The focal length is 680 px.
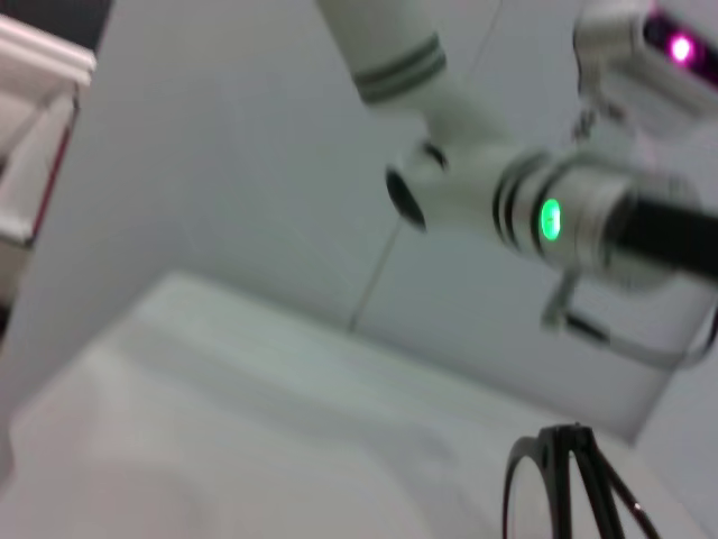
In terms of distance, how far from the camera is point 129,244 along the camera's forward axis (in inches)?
28.59

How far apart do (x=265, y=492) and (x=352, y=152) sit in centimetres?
38.9

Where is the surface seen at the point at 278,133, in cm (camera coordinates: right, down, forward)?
(-9.1, -14.4, 70.7)

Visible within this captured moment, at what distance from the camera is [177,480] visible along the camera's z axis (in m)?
0.412

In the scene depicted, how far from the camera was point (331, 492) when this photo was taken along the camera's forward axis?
0.466 m

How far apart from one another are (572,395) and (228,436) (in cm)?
45.7

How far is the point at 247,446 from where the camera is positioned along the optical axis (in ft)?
1.578

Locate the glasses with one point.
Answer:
(557,483)

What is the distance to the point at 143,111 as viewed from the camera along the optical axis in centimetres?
69.6

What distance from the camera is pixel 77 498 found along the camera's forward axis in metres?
0.362

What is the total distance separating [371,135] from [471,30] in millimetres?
144

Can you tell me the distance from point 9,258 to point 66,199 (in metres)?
0.439

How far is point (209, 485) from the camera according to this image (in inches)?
16.51

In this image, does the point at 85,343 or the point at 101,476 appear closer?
the point at 101,476

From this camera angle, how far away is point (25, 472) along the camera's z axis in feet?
1.213

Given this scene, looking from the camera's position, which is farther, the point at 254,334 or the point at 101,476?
the point at 254,334

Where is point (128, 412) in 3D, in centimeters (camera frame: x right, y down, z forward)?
(-16.1, 9.6, 46.3)

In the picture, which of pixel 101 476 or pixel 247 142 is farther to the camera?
pixel 247 142
